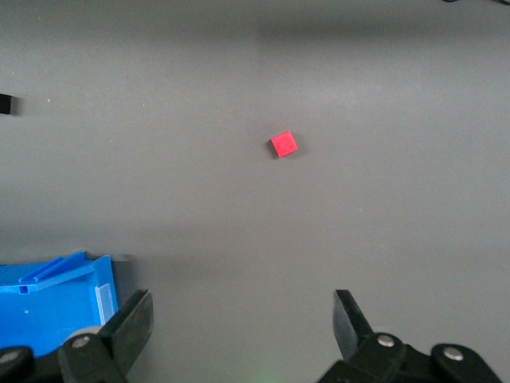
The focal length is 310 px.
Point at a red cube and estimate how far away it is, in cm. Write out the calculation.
Position in the image: (284, 144)
Edge pixels: (279, 135), (289, 154)
Apparent size = sqrt((289 - 279)^2 + (154 - 135)^2) = 21 px
Physical size ≈ 3.8 cm
Depth = focal length * physical size / apparent size = 310 * 3.8 / 21 = 56.1 cm
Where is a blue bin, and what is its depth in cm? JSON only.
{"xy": [56, 292], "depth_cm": 62.8}
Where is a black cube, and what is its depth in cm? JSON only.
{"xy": [5, 104], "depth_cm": 56.7}
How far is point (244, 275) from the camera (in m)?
0.625
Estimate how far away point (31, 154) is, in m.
0.590
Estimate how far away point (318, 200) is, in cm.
59.3
